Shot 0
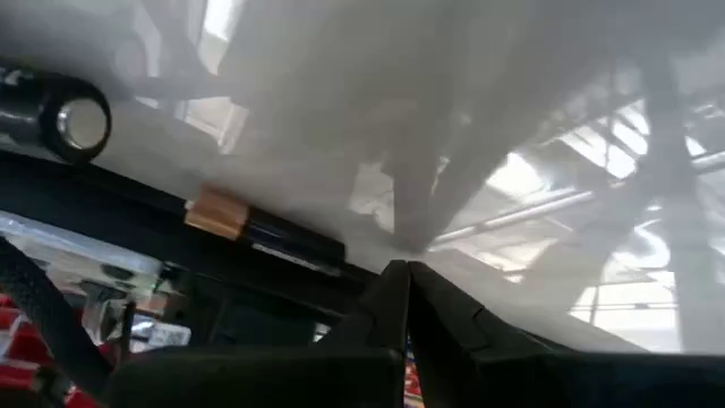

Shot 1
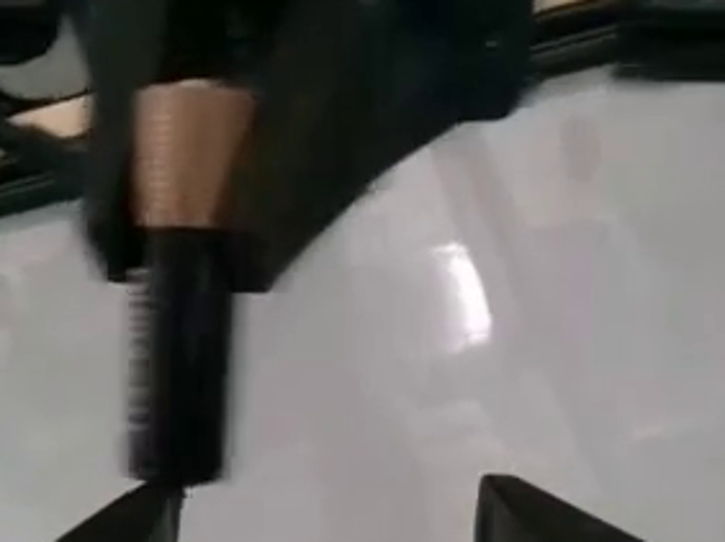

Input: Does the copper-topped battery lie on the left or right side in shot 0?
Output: left
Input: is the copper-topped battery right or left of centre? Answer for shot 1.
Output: left
